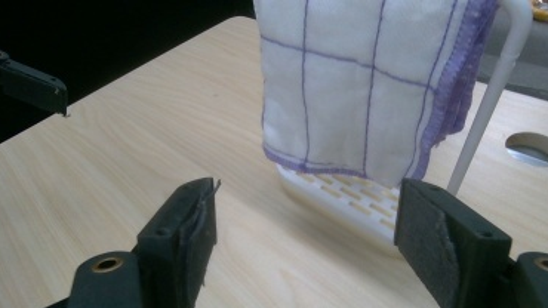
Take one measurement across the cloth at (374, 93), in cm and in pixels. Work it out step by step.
Real size ~ 13.2 cm
Edges: (264, 93), (471, 93)
Size in pixels = 471 - 264 = 207 px
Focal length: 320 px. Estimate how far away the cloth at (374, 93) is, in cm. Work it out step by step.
Depth = focal length * real size / size in pixels = 320 * 13.2 / 207 = 20.4 cm
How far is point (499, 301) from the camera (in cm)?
6.7
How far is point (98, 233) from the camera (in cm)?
32.6
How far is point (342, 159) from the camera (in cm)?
23.2
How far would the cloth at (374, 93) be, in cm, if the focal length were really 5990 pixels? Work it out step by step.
Depth = focal length * real size / size in pixels = 5990 * 13.2 / 207 = 382.0 cm
